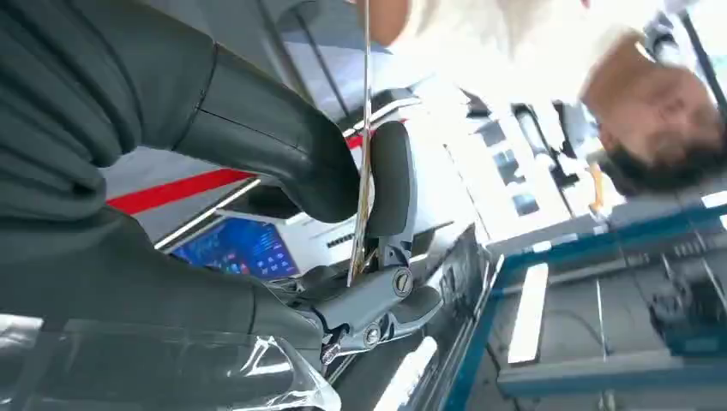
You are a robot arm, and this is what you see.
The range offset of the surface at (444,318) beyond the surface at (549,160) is 1.1 m.
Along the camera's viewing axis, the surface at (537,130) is 1.8 m out.
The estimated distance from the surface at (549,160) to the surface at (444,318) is 1.6 m.
